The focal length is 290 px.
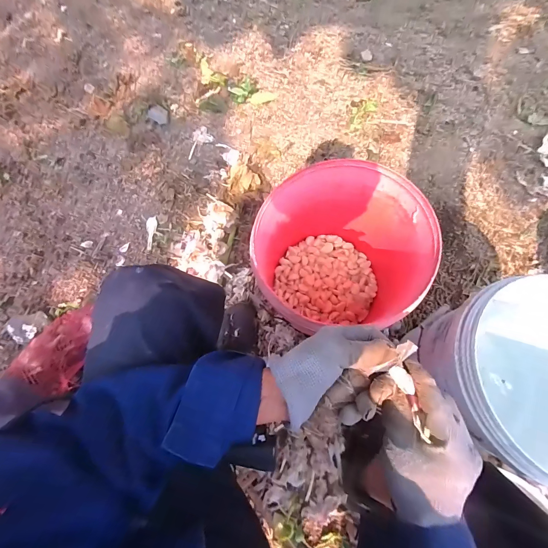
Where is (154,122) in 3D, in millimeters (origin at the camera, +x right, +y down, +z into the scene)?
(-405, -513, 979)

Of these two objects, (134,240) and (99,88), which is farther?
(99,88)

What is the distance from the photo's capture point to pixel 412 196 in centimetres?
49.9

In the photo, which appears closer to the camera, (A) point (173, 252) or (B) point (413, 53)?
(A) point (173, 252)

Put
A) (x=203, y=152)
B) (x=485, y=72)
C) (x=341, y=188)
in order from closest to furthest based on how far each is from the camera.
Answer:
(x=341, y=188), (x=203, y=152), (x=485, y=72)

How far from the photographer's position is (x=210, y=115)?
992 mm

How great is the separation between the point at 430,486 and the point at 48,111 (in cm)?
134.6

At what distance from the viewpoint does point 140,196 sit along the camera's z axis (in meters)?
0.902

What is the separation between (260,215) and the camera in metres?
0.506

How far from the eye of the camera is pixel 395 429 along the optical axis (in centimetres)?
29.2

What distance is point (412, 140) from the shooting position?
38.55 inches

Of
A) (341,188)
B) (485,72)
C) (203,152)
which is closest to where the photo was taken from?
(341,188)

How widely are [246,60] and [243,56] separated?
0.072 ft

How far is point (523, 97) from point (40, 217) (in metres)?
1.656

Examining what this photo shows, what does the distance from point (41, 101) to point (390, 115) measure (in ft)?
3.887

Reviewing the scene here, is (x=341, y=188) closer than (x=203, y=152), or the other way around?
(x=341, y=188)

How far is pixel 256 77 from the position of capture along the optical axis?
105.1cm

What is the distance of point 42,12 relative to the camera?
111.4cm

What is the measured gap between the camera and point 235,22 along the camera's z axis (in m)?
1.141

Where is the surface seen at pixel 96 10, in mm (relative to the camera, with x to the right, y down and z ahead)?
(-703, -1040, 1145)

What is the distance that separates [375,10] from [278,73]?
20.85 inches

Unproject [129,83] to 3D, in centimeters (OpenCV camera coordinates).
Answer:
(-51.1, -67.5, 102.8)

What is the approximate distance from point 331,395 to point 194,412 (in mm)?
138
